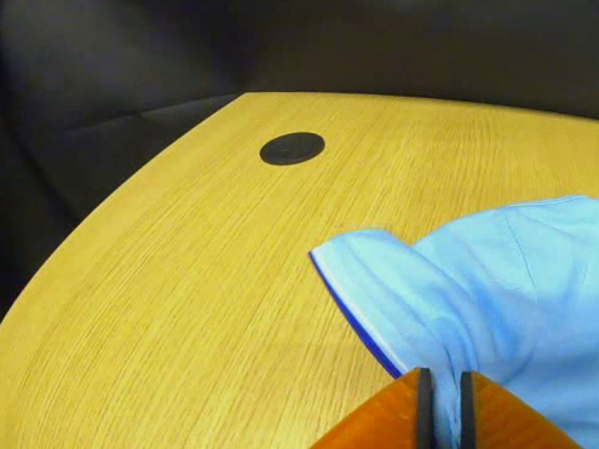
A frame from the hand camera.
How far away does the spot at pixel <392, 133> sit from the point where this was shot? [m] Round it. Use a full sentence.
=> In camera coordinates, the spot at pixel <392, 133> has a depth of 0.29 meters.
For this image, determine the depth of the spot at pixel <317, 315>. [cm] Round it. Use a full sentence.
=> The z-distance from the camera to the spot at pixel <317, 315> is 17 centimeters.
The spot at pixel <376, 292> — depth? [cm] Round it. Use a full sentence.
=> The spot at pixel <376, 292> lies at roughly 17 centimeters from the camera.
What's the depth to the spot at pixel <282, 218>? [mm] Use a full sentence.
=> Seen from the camera, the spot at pixel <282, 218> lies at a depth of 235 millimeters.
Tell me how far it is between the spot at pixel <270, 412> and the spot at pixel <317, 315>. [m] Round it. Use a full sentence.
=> A string stretched from the spot at pixel <270, 412> to the spot at pixel <317, 315> would measure 0.06 meters.
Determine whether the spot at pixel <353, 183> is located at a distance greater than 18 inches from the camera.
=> No.
